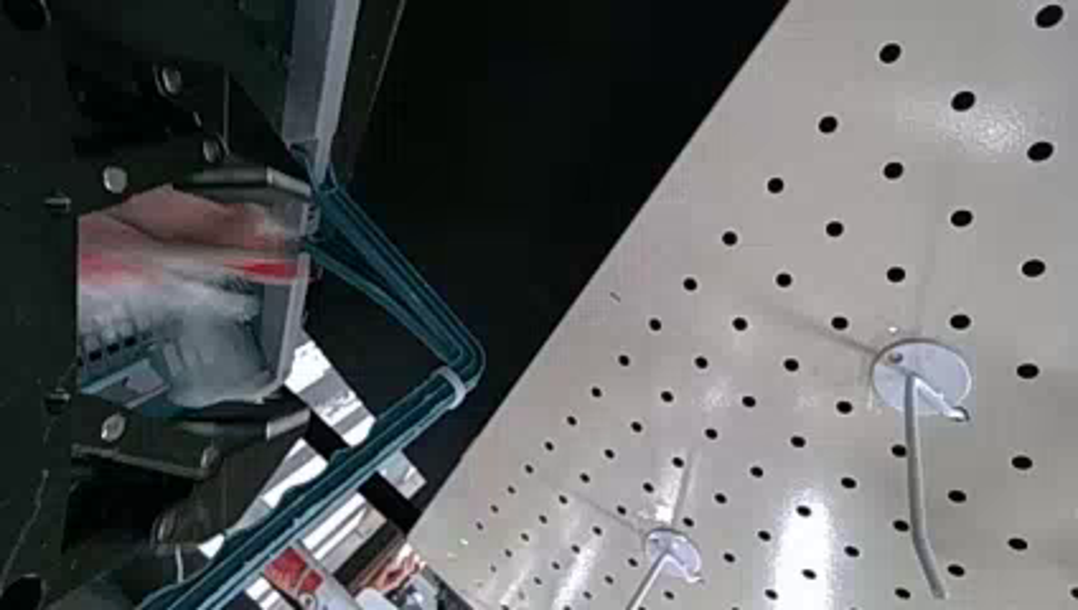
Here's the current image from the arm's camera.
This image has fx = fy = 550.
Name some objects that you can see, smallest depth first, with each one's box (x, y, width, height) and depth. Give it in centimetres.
white pegboard: [412, 0, 666, 610]; 20.6 cm
white metal hook: [872, 341, 99, 259]; 21.8 cm
white metal hook: [628, 529, 74, 81]; 32.1 cm

